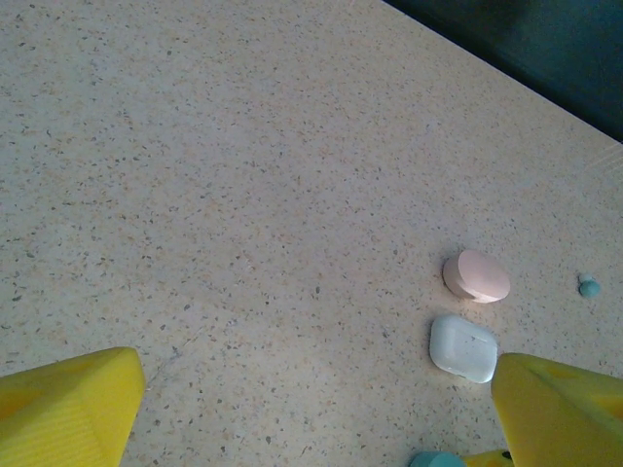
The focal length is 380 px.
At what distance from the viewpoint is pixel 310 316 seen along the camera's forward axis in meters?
0.275

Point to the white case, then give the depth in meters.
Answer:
[463, 347], 0.293 meters

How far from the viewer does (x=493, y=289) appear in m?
0.325

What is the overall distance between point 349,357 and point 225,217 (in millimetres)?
137

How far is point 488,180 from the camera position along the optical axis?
16.65 inches

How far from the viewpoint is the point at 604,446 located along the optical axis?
0.060 meters

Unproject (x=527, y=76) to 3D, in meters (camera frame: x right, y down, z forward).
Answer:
(0.324, -0.235, 0.563)

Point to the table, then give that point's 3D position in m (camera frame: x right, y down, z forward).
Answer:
(195,146), at (-0.090, -0.067, 0.293)

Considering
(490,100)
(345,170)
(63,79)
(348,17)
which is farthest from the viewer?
(490,100)

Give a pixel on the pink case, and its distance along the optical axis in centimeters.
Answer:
(476, 275), 32.2 centimeters

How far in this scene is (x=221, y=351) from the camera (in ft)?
0.794

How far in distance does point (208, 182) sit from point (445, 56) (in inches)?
14.85

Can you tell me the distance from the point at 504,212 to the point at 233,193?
29.7 cm

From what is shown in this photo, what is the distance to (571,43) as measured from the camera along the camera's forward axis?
0.513 metres

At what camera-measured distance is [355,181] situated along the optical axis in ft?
1.129

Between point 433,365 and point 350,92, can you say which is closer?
point 433,365

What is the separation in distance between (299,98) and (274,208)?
0.405ft

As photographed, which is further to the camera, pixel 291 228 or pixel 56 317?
pixel 291 228

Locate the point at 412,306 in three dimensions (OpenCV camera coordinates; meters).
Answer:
(0.084, 0.061, 0.314)

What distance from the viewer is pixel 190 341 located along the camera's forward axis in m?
0.237
